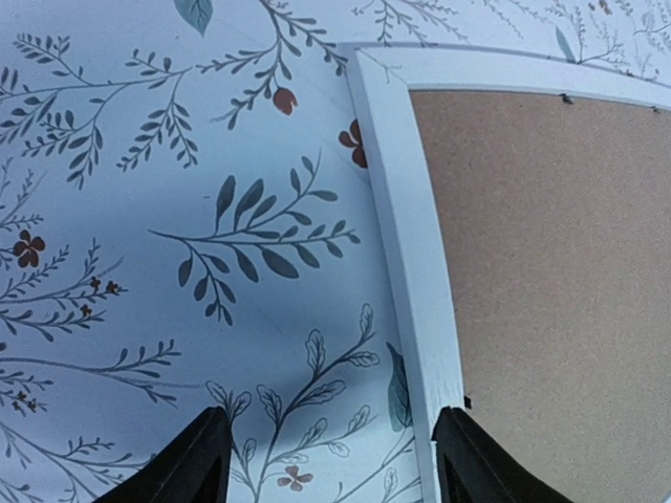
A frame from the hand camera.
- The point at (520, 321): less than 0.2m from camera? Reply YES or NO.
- YES
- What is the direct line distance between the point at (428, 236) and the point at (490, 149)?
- 0.048m
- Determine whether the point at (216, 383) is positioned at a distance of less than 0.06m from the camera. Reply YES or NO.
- NO
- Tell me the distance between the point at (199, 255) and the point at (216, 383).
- 0.043m
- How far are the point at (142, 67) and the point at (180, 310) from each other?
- 0.089m
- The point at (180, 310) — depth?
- 0.107m
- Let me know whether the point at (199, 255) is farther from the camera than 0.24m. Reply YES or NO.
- NO
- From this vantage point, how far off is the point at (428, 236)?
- 0.115m
